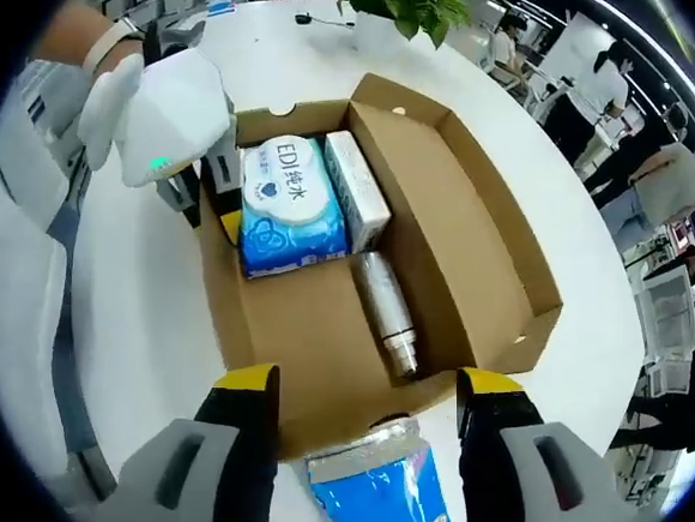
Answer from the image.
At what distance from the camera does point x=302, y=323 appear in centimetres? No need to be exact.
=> 23cm.
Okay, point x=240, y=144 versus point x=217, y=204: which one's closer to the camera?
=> Point x=217, y=204.
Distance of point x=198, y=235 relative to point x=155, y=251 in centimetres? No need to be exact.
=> 6cm.
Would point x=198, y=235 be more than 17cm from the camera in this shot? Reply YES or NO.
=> YES.
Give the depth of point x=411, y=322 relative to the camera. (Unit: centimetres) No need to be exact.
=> 22cm.
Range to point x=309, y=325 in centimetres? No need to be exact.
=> 23cm.
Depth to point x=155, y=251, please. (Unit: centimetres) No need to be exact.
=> 23cm.
